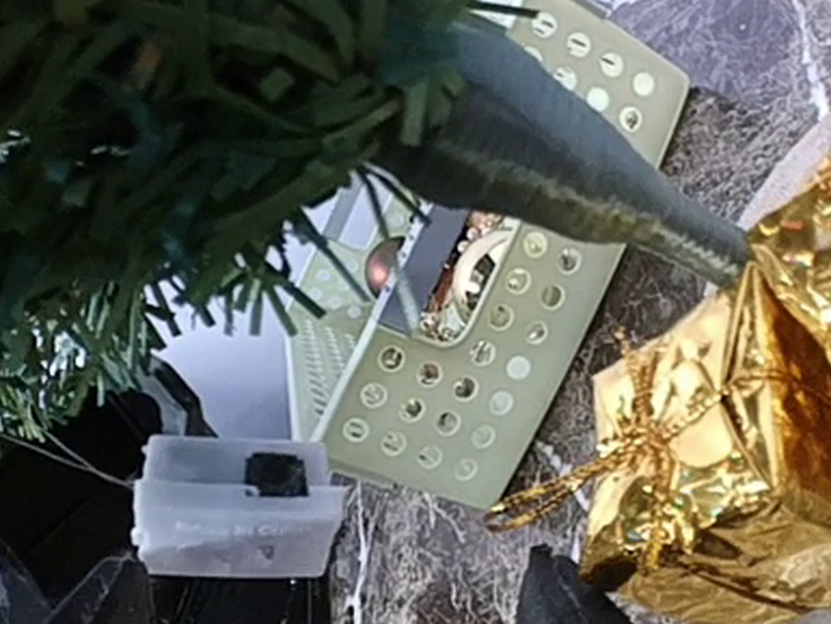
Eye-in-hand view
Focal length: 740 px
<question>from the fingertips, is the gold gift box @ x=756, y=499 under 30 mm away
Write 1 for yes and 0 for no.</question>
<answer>0</answer>
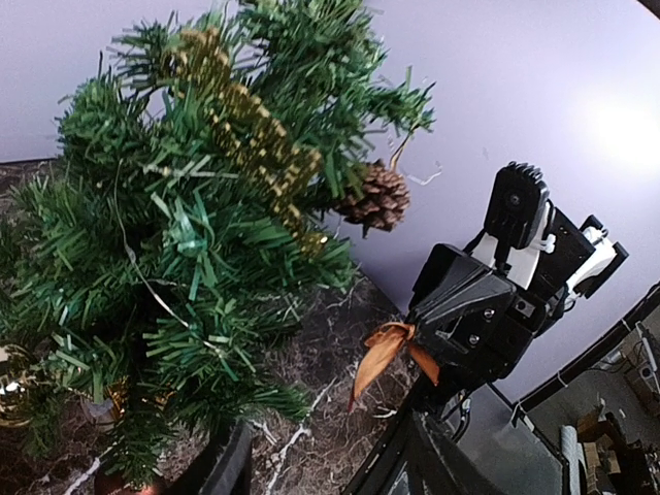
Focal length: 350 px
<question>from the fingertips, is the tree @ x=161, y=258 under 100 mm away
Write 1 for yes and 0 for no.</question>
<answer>1</answer>
